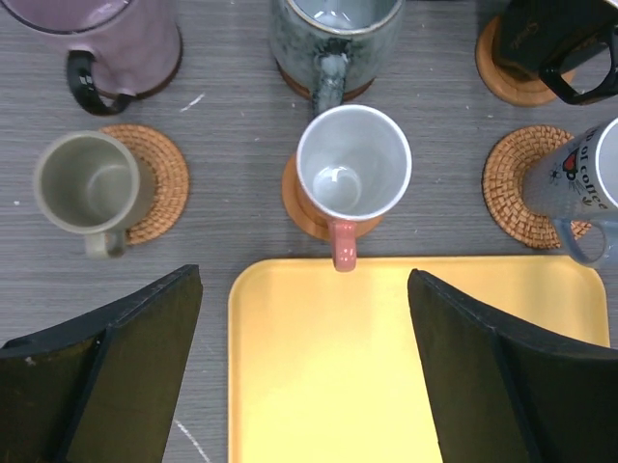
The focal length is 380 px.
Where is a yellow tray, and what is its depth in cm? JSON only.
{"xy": [326, 385], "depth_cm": 29.9}
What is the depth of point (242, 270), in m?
0.304
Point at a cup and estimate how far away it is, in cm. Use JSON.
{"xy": [93, 187], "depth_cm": 29.0}
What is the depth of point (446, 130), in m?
0.326
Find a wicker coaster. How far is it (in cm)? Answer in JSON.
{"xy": [147, 144], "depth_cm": 29.9}
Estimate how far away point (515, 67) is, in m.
0.306
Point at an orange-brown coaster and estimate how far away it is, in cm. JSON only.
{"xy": [526, 145], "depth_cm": 32.3}
